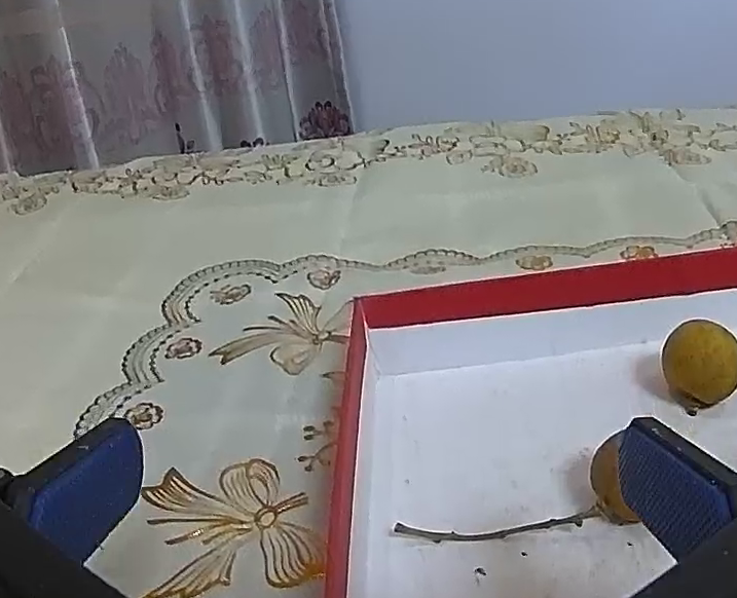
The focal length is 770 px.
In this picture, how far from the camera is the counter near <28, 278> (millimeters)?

About 430 mm

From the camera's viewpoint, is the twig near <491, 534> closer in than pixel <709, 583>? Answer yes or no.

No

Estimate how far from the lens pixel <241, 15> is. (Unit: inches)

About 44.9 in

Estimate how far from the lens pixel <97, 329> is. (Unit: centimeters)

About 36.6 cm

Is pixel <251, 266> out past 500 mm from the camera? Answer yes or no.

No

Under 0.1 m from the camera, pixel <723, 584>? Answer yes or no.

Yes

